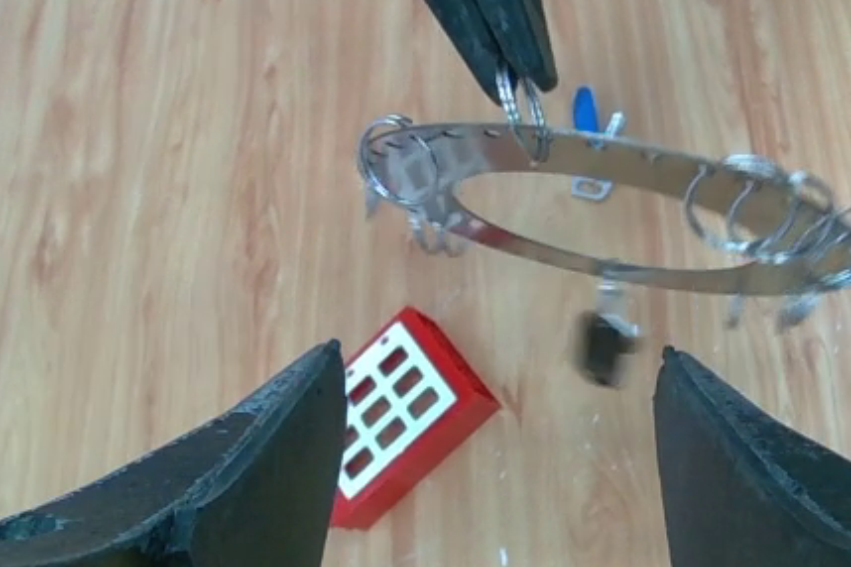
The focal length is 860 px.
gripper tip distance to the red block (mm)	274
